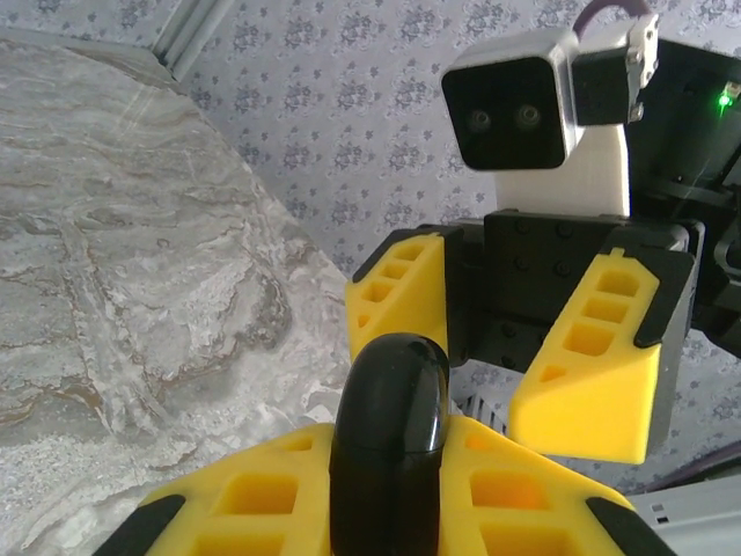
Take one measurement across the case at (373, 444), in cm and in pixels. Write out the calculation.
Physical span ≈ 1.9 cm
Edges: (332, 441), (443, 450)
Apparent span = √((443 - 332)² + (450 - 441)²) = 111 px
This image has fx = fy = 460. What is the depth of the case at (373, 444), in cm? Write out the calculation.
Depth = focal length · physical span / apparent span = 460 · 1.9 / 111 = 7.9 cm
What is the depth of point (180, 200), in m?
0.506
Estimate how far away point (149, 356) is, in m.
0.371
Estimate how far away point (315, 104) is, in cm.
67.8
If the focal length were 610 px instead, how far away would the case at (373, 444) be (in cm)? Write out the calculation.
Depth = focal length · physical span / apparent span = 610 · 1.9 / 111 = 10.4 cm
